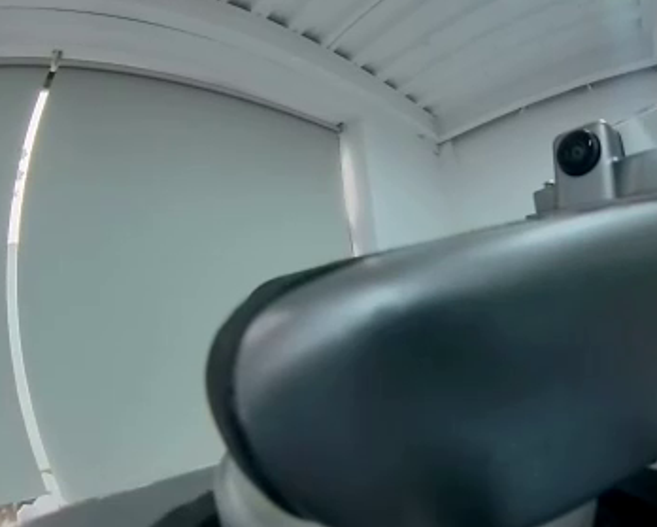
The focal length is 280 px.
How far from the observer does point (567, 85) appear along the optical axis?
1.50 meters

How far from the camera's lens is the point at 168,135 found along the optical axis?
4.712ft

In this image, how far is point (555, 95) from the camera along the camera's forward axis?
1615 mm

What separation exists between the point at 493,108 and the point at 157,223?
93.39 inches

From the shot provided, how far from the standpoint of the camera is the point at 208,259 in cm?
142.5

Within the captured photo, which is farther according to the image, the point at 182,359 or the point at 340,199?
the point at 340,199

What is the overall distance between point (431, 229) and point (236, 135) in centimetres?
147.6

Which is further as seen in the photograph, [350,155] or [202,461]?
[350,155]

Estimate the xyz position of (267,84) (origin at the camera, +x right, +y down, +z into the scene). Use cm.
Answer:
(-40.1, -106.2, 165.3)

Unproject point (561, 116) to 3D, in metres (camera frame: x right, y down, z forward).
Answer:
(1.626, -1.201, 1.594)

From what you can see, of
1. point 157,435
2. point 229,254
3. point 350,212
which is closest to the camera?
point 157,435

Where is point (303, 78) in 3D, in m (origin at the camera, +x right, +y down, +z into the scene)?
(-0.196, -1.106, 1.651)

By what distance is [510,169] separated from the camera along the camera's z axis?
1898 mm

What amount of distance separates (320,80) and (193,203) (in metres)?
1.02

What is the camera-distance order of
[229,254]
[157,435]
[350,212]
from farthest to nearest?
[350,212]
[229,254]
[157,435]

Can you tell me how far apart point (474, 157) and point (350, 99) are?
1.11 meters

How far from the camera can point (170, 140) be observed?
1434mm

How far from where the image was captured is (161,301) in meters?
1.26

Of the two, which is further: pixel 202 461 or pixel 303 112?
pixel 303 112

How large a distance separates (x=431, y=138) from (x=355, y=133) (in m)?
0.79

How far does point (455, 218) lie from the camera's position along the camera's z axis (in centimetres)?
224.6

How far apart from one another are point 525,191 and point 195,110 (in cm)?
221.6

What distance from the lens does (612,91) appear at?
50.93 inches
